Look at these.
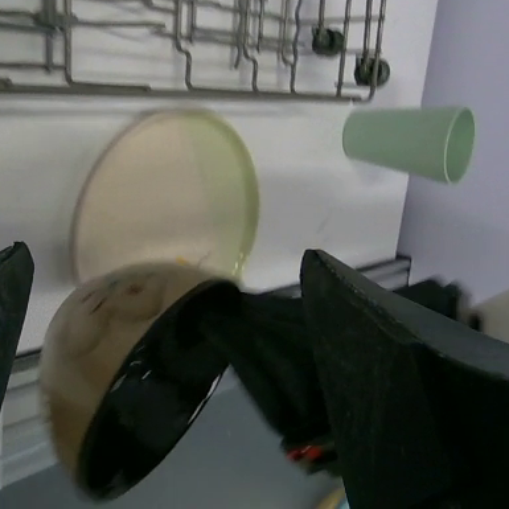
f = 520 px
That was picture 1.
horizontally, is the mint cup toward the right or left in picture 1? Right
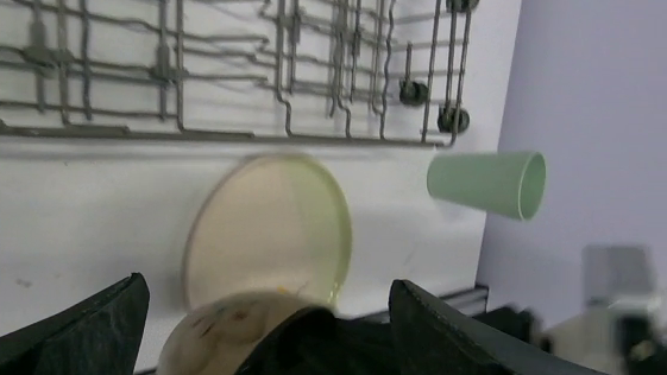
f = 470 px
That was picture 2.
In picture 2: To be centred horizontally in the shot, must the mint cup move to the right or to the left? Left
